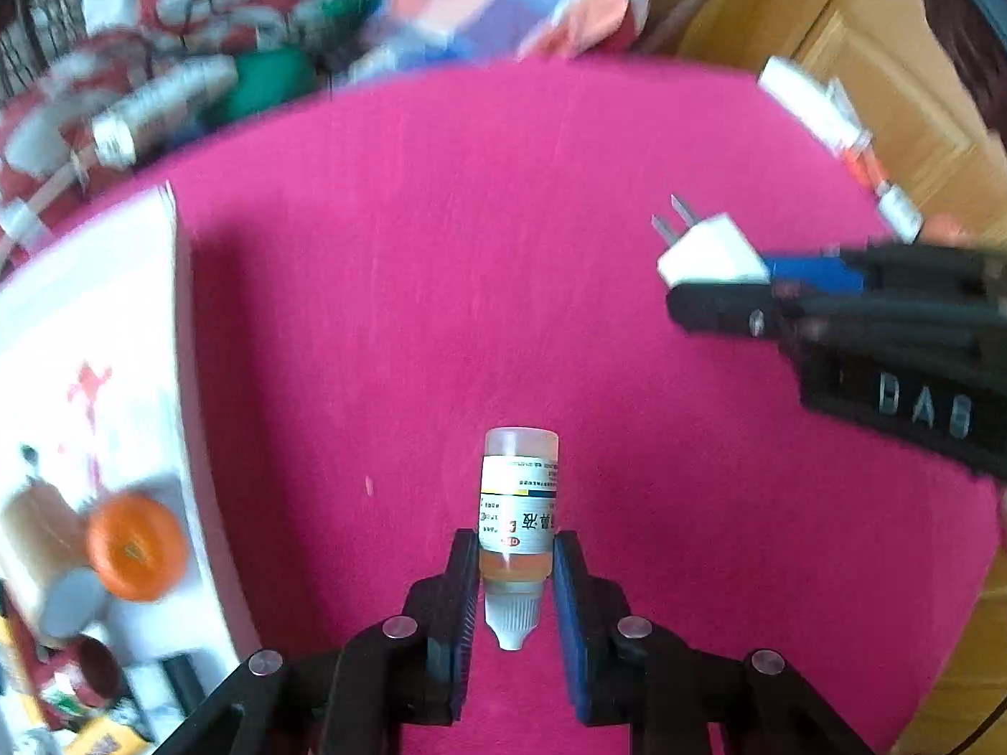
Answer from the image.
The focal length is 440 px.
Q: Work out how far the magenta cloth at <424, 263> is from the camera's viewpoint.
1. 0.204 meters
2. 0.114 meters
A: 1.
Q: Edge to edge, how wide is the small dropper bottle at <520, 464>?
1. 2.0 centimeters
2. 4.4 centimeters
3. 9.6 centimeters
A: 1.
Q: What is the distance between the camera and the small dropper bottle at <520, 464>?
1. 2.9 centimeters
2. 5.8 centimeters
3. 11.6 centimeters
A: 3.
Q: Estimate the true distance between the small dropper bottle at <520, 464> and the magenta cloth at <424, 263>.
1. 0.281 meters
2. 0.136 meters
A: 2.
